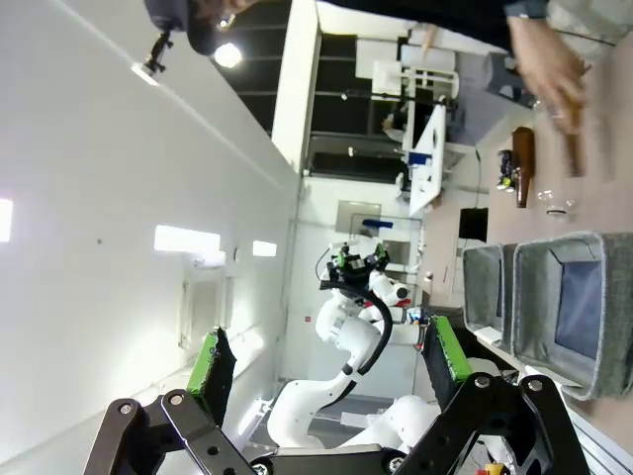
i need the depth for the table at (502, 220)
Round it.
Approximately 0.9 metres.
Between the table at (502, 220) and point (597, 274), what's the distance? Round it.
0.5 metres or so.
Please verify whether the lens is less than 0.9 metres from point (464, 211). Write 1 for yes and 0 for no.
0
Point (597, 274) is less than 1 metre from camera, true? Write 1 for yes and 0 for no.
1
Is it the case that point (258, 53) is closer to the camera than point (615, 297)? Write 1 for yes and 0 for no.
0
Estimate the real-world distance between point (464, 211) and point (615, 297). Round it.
About 1.6 metres apart.
